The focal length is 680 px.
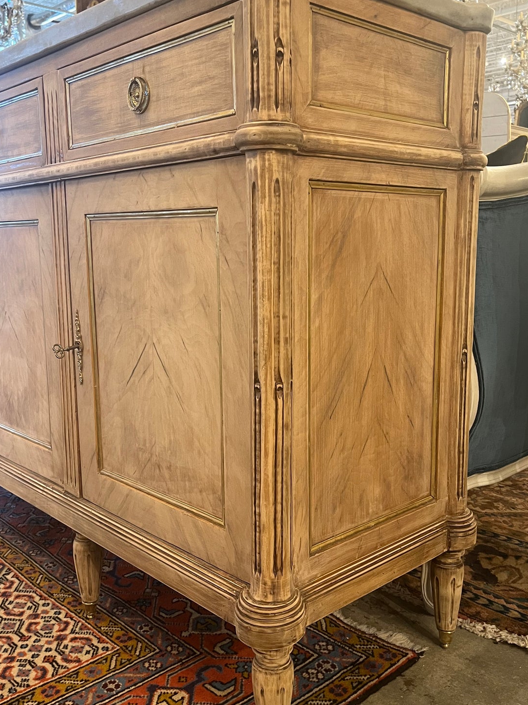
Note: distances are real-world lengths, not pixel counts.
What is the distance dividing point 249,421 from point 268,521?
0.14 metres

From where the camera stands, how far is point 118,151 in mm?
1140

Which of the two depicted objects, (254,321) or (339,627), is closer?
(254,321)

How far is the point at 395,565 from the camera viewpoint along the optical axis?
118cm

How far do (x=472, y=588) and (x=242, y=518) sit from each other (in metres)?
0.79

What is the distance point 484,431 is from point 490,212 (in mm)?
479

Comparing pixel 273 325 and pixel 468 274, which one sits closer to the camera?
pixel 273 325

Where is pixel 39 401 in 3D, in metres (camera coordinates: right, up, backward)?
(-0.48, -0.11, -1.48)

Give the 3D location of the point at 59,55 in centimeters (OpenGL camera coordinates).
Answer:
(-38, 55, -126)

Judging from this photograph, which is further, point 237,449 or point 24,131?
point 24,131

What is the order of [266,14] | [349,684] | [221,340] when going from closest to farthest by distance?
[266,14] < [221,340] < [349,684]

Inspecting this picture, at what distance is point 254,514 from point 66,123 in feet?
2.62

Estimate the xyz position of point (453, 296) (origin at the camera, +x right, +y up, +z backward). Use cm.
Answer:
(34, 10, -122)

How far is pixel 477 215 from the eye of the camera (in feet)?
4.02

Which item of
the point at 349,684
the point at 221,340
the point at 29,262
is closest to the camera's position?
the point at 221,340

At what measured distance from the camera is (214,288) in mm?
1014

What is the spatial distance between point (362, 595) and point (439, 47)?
91 centimetres

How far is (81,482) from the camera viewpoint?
1.37 metres

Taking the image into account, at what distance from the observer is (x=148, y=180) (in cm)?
109

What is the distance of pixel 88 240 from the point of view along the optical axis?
49.4 inches

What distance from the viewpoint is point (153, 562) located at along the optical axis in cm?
119

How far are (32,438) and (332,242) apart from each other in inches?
34.5

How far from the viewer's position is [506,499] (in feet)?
6.79
